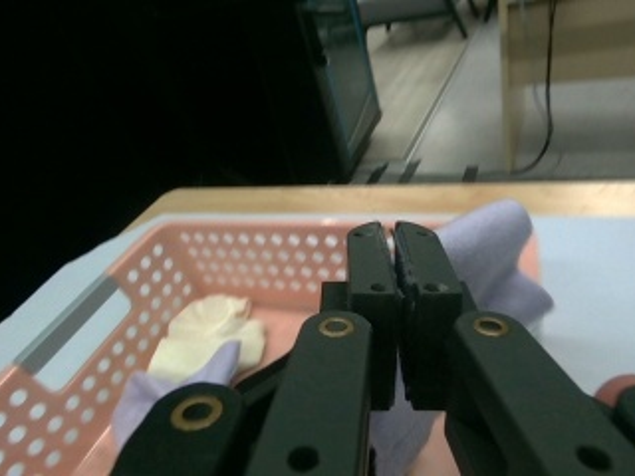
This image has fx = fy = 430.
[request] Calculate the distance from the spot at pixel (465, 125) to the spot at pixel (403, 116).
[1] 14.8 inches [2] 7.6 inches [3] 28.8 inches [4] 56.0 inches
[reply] 1
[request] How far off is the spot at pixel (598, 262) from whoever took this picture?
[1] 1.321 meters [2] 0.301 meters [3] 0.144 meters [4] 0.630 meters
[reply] 2
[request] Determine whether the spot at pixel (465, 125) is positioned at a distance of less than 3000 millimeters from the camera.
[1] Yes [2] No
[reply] 1
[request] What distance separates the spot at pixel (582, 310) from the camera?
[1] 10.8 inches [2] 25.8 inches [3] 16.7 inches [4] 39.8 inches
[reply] 1
